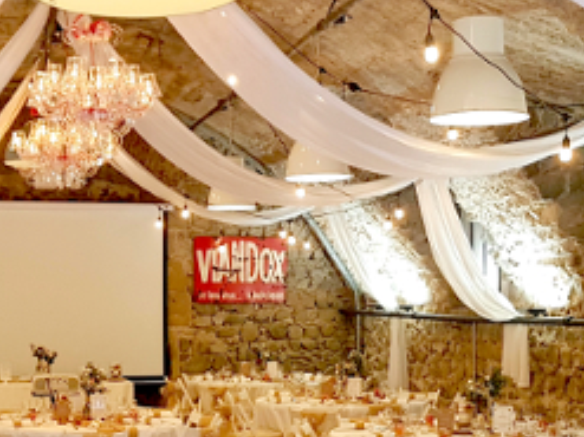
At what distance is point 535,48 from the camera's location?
8.21m

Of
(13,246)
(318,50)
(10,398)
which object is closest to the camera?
(318,50)

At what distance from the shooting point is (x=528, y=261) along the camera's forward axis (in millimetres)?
11097

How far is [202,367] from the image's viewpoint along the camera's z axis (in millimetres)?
15750

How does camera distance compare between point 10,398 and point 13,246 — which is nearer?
point 10,398

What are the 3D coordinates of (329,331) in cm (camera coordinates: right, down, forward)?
(50, 154, 1629)

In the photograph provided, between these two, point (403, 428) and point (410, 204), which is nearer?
point (403, 428)

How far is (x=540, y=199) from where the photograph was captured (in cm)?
1049

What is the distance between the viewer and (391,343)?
1402cm

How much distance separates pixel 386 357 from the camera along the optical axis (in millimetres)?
14902

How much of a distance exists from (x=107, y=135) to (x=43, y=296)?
7.09 m

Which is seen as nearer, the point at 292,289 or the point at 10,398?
the point at 10,398

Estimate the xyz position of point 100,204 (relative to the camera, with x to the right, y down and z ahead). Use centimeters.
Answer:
(-248, -18, 1527)

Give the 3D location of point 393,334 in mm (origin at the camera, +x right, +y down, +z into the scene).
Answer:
(1157, 1333, 13938)

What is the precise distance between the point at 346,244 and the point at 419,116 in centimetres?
340

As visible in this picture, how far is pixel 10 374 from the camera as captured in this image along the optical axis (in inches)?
524

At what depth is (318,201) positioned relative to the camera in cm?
976

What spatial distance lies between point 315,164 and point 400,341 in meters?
5.36

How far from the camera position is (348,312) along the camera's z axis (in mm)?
16220

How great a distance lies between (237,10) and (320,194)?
13.7 feet

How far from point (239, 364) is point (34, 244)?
3020mm

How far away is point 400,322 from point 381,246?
892 mm

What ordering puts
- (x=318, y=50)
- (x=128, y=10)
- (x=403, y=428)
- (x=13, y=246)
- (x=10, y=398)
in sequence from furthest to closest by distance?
(x=13, y=246) → (x=10, y=398) → (x=318, y=50) → (x=403, y=428) → (x=128, y=10)
